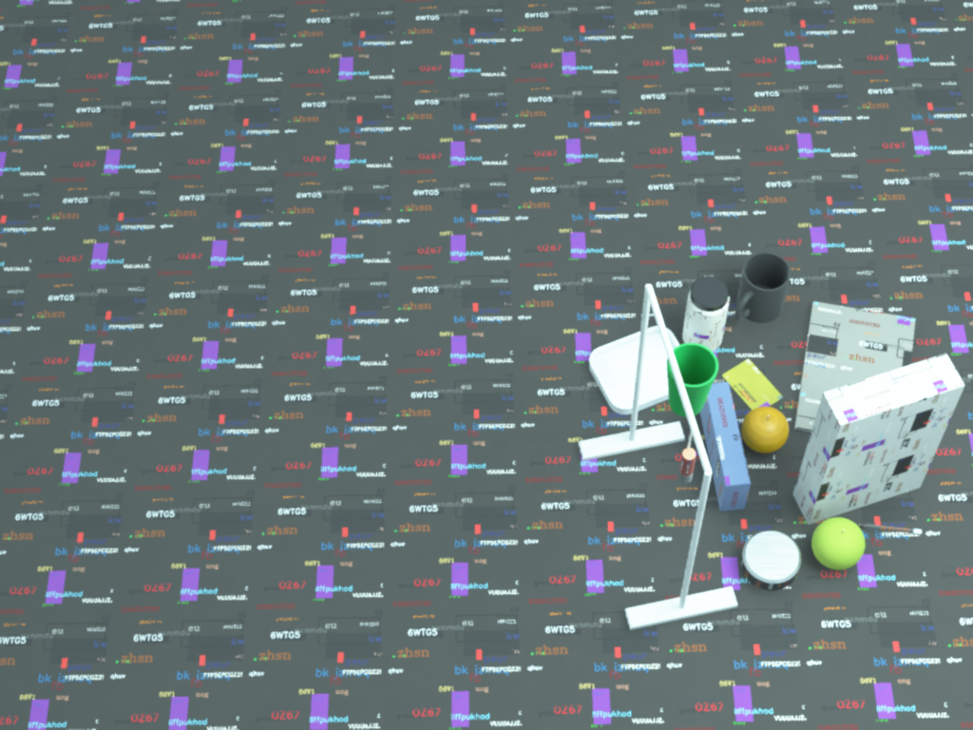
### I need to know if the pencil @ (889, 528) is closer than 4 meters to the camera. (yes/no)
yes

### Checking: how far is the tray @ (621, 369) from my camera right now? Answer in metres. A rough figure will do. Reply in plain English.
2.6 meters from the camera.

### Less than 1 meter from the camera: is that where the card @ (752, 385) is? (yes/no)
no

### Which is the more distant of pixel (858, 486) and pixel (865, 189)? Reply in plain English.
Farther: pixel (865, 189)

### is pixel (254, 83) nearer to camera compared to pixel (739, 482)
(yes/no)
no

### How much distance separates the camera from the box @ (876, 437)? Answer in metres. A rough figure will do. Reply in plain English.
Somewhere near 2.3 meters.

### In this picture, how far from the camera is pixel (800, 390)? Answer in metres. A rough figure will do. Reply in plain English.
That's 2.6 meters.

